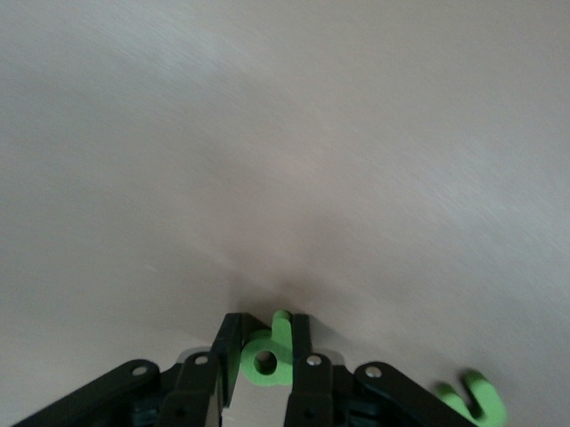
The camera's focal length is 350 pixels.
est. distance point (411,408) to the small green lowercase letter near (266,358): 0.077 m
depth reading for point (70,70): 0.144 m
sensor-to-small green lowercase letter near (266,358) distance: 0.155 m
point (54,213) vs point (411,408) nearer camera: point (411,408)
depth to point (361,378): 0.108 m
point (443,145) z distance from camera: 0.140 m
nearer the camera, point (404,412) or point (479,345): point (404,412)
